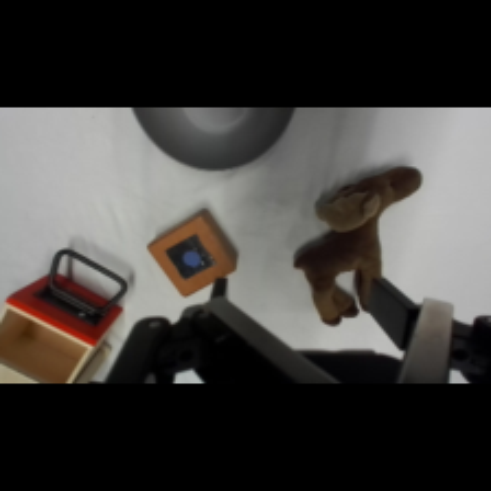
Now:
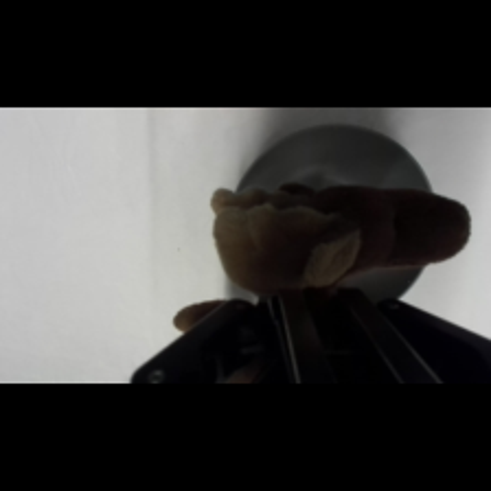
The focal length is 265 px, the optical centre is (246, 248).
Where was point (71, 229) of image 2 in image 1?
out of view
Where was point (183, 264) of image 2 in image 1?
[96, 131]
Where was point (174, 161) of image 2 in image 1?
out of view
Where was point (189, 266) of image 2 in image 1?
[103, 134]
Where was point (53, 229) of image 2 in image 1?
out of view
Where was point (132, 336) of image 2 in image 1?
[52, 206]
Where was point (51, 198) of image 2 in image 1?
out of view
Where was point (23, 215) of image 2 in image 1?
out of view
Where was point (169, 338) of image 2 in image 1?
[88, 208]
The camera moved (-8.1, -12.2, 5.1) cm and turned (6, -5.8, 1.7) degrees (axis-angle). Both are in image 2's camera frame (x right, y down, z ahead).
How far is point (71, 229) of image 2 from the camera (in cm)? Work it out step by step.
In image 1: out of view, so can't triangulate
Depth by eye ≈ 31.4 cm
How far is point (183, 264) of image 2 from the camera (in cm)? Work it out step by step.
In image 1: (96, 131)
Lens distortion: small
Corrected for the turn = (96, 131) rotated by (-6, 5.8, -1.7) degrees = (132, 171)
Disparity in y = 171 - 264 = -93 px
Pixels from centre = 171 - 248 = -77 px
Depth = (focal length * move down - pixels from centre * move ahead) / disparity = (265 * (-12.2) - (-77) * 5.1) / (-93) = (-3233 - (-392.7)) / (-93) = -2840.3 / (-93) = 30.5 cm
